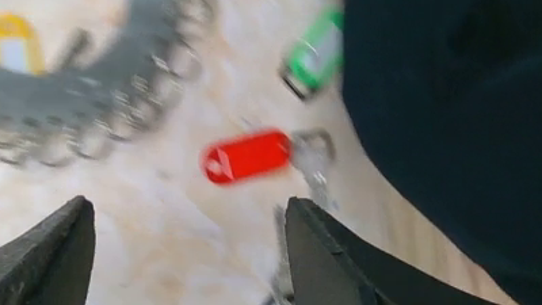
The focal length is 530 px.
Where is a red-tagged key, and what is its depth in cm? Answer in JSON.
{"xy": [232, 160], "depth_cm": 27.4}
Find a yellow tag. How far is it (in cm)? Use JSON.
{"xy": [10, 42], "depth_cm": 25.7}
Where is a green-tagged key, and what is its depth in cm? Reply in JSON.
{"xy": [313, 60], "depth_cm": 28.6}
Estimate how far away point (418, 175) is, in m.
0.173
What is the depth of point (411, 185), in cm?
17.6
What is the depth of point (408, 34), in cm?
23.1
